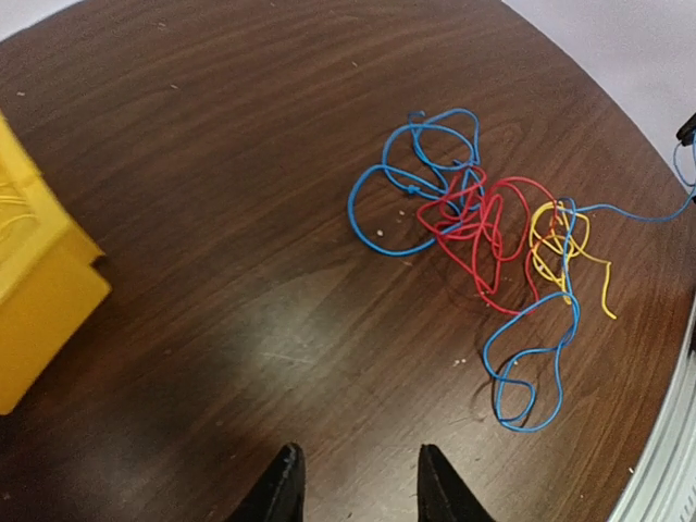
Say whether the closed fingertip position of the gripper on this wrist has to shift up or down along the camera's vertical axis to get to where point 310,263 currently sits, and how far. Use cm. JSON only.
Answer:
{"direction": "up", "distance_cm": 5.7}

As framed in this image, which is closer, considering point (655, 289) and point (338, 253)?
point (338, 253)

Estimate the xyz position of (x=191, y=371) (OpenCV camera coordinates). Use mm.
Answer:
(-84, 51, 169)

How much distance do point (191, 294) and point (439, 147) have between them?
0.201 meters

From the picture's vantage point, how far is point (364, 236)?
21.6cm

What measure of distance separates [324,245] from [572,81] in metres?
0.415

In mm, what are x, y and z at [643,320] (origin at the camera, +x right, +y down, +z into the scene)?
(256, 43, 257)

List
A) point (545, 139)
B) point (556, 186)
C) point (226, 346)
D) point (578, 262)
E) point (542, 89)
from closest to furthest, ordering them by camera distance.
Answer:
point (226, 346)
point (578, 262)
point (556, 186)
point (545, 139)
point (542, 89)

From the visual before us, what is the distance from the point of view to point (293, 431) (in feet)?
0.560

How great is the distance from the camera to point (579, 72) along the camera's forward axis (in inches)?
15.58

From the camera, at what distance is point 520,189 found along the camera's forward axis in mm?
268

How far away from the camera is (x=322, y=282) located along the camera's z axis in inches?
7.98

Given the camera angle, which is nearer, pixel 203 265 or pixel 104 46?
pixel 203 265

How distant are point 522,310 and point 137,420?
0.786 ft

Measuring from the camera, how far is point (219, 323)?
0.181 meters

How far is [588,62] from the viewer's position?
1.382 ft

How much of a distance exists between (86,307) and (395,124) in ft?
0.780

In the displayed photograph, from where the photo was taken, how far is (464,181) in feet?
0.831

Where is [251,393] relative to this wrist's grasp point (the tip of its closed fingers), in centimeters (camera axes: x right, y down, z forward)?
(-5.4, 0.8, 8.0)

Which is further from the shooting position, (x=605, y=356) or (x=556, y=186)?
(x=556, y=186)

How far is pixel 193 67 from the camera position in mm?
239

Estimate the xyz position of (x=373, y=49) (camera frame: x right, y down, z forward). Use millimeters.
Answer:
(15, -202, 291)

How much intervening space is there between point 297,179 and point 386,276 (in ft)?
0.268

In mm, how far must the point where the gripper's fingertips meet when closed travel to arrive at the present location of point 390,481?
99

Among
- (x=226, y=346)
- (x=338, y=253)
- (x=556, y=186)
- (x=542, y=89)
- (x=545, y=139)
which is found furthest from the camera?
(x=542, y=89)

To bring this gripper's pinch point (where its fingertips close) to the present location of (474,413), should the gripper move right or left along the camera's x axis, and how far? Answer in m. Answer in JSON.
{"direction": "right", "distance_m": 0.067}

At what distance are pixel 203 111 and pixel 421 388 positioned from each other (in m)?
0.230
